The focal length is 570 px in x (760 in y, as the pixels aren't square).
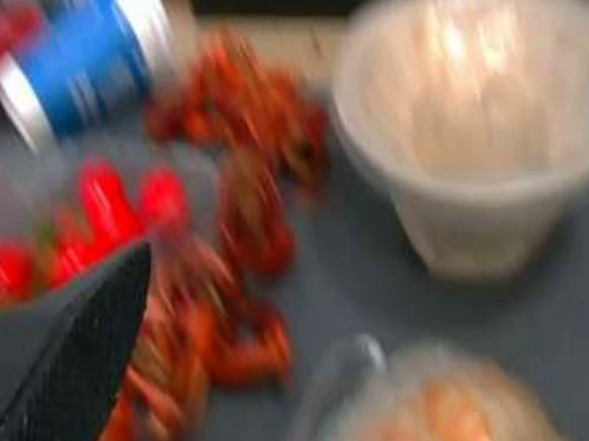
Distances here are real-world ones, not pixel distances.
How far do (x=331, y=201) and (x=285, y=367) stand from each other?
3.41 inches

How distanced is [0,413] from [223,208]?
0.195 meters

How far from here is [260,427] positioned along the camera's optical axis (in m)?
0.198

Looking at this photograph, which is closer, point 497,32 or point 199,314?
point 199,314

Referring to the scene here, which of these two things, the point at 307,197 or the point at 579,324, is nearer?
the point at 579,324

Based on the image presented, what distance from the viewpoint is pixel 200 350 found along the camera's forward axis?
0.215 metres

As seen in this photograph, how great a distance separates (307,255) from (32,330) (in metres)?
0.174

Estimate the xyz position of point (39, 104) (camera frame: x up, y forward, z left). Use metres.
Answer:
(0.053, 0.362, 0.157)

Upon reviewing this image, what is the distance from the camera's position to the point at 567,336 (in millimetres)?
212

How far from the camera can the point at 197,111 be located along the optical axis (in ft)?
1.052

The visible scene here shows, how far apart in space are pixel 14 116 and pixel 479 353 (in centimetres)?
30.1

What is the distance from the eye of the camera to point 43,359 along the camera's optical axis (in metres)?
0.084

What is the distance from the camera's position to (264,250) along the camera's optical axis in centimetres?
25.4

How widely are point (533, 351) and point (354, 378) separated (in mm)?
68

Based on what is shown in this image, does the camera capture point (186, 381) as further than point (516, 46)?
No

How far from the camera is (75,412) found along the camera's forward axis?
9.0 cm

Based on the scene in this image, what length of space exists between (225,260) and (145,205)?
0.044 m

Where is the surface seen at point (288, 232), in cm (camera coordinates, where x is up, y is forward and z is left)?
(-0.4, 26.5, 0.2)

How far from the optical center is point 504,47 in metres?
0.299

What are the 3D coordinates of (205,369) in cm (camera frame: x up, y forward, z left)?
(-4.2, 21.3, 3.3)

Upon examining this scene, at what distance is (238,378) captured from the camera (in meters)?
0.212
